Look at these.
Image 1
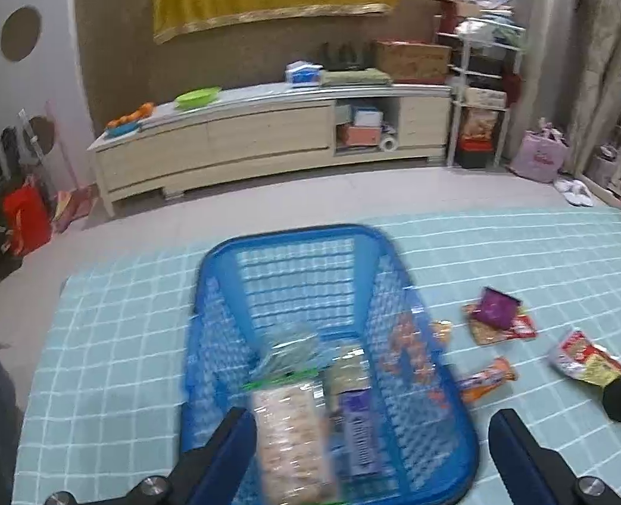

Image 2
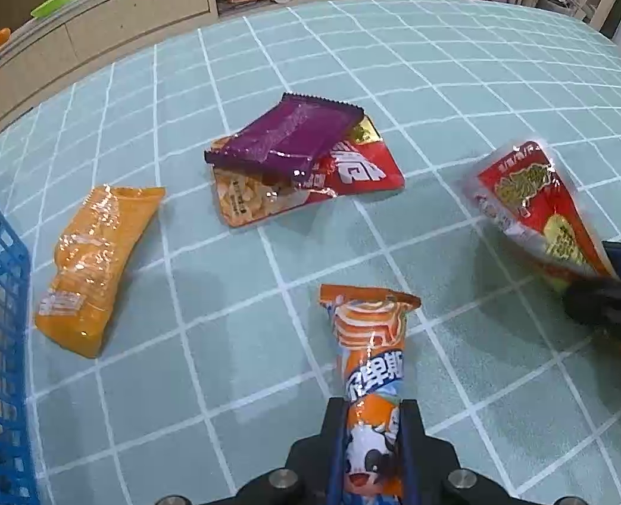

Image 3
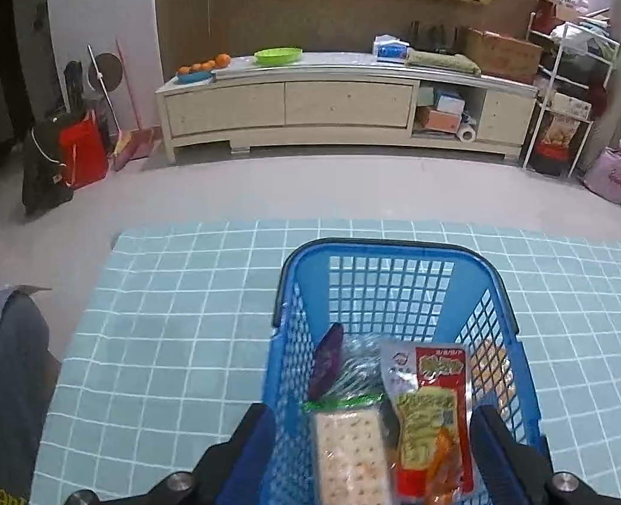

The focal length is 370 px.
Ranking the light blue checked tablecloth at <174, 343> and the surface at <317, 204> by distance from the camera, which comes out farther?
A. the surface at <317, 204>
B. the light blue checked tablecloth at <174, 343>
A
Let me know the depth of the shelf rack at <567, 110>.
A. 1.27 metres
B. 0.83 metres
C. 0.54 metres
A
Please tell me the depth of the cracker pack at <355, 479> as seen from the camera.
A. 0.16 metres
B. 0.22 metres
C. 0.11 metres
B
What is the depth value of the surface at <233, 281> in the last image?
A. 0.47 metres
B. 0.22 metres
A
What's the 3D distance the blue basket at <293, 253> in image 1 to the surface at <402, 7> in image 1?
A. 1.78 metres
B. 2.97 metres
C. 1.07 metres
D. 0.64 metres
A
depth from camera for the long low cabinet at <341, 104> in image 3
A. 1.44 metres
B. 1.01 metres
A
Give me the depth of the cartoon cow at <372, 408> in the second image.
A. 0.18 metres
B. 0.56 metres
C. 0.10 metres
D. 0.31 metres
C
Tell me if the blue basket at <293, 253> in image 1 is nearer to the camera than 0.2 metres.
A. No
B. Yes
A
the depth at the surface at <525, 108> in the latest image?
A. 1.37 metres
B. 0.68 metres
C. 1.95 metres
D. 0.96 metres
A
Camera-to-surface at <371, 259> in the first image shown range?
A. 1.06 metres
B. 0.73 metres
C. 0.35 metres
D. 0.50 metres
C
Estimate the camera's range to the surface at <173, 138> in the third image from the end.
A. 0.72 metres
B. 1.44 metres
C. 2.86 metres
B
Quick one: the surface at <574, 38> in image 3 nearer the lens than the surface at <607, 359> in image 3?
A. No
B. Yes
A
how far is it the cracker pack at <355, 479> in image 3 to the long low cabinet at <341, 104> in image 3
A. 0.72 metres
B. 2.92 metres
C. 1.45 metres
C
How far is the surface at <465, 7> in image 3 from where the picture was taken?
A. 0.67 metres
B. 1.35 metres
B
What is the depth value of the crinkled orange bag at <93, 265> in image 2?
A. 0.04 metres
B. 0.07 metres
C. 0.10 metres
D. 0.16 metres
D
